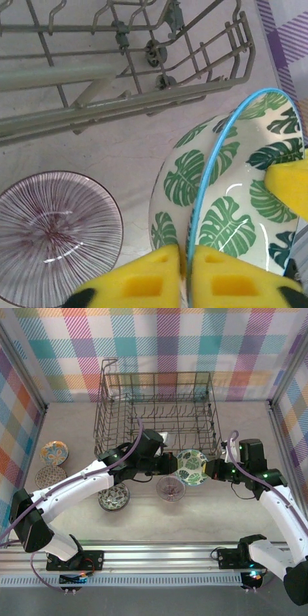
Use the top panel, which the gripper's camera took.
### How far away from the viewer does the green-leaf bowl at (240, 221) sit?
17 cm

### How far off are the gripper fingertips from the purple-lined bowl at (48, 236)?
21 cm

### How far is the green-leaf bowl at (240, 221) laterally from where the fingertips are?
Right 4 cm

